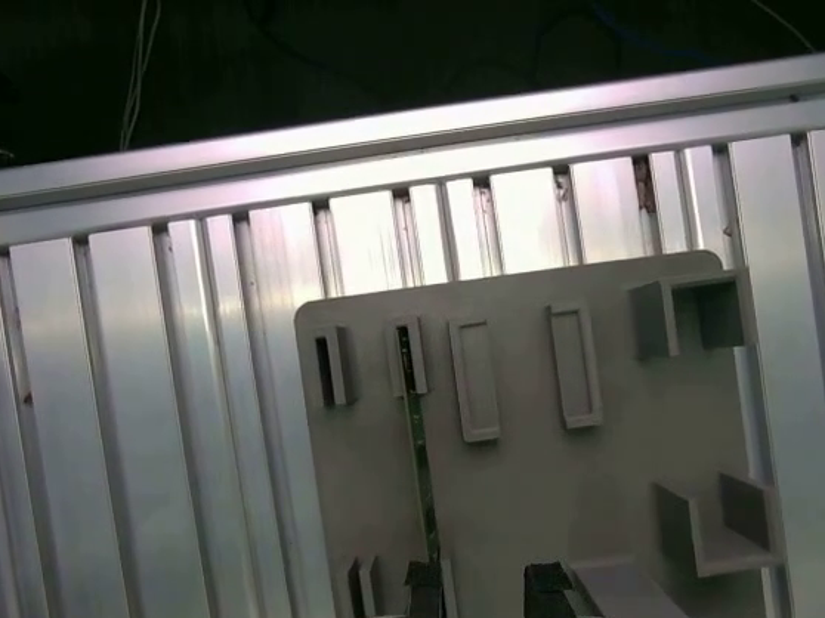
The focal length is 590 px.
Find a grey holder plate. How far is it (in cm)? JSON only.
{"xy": [556, 429], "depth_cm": 28.0}
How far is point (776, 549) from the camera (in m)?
0.244
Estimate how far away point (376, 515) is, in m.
0.281
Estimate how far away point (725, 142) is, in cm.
28.8
